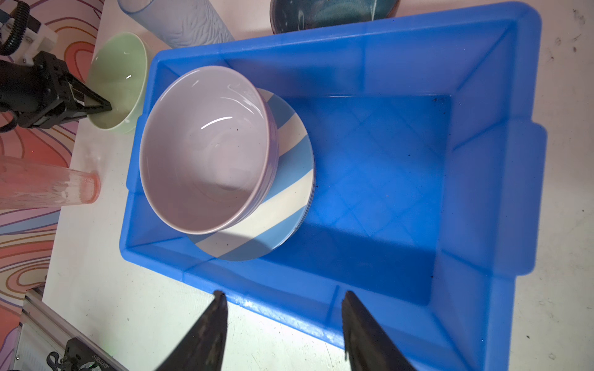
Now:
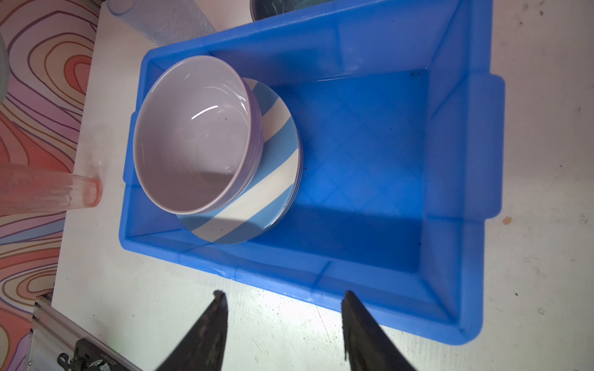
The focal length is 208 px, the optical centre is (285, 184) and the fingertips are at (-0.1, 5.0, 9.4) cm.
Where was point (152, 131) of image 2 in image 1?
[160, 139]
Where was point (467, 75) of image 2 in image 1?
[505, 119]
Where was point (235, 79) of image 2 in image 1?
[252, 92]
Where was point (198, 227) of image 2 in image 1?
[203, 240]
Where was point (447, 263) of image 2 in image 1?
[467, 311]
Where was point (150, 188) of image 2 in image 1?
[156, 201]
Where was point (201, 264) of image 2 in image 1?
[206, 286]
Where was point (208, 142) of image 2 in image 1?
[218, 153]
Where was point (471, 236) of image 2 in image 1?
[499, 292]
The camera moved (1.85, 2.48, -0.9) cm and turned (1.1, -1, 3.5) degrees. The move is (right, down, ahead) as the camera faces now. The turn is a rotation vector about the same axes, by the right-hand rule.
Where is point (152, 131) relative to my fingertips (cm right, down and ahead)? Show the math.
In image 1: (160, 139)
Lens distortion: small
Corrected for the turn = (160, 139) rotated by (-1.1, 1, -3.5) degrees = (163, 151)
Parallax in y = 151 − 131 = 20 px
Pixels from centre = 151 − 184 = -33 px
Depth = (focal length × move down − pixels from centre × move ahead) / parallax = (208 × 2.48 − (-33) × (-0.9)) / 20 = (515.84 − 29.7) / 20 = 486.14 / 20 = 24.3 cm
Right of the camera ≈ -15.5 cm
Down from the camera ≈ -5.9 cm
Offset = (right, down, depth) − fingertips = (-15.5, -5.9, 24.3) − (-0.1, 5.0, 9.4) = (-15.4, -10.9, 14.9) cm
Between the fingers? no
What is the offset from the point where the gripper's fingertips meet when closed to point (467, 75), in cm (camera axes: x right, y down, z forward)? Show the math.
In image 1: (505, 119)
Lens distortion: small
Corrected for the turn = (505, 119) rotated by (-1.1, 1, -3.5) degrees = (507, 109)
Parallax in x = 507 − 467 = 40 px
Pixels from centre = 507 − 285 = 222 px
Depth = (focal length × move right − pixels from centre × move ahead) / parallax = (208 × 1.85 − 222 × (-0.9)) / 40 = (384.8 − (-199.8)) / 40 = 584.6 / 40 = 14.6 cm
Right of the camera ≈ 12.8 cm
Down from the camera ≈ -7.2 cm
Offset = (right, down, depth) − fingertips = (12.8, -7.2, 14.6) − (-0.1, 5.0, 9.4) = (12.9, -12.2, 5.2) cm
Between the fingers? no
